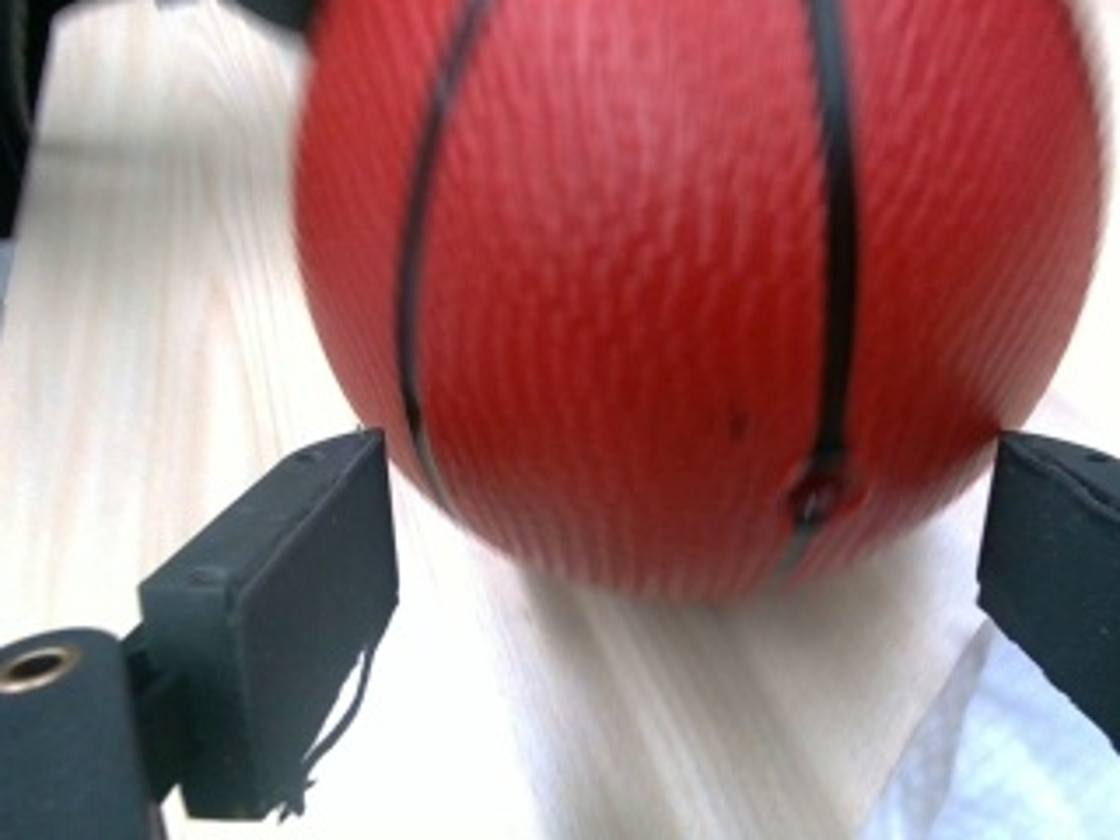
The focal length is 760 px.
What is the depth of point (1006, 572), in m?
0.091
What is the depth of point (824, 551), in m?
0.091
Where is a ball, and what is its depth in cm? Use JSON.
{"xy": [698, 225], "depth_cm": 8.0}
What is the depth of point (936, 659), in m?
0.140
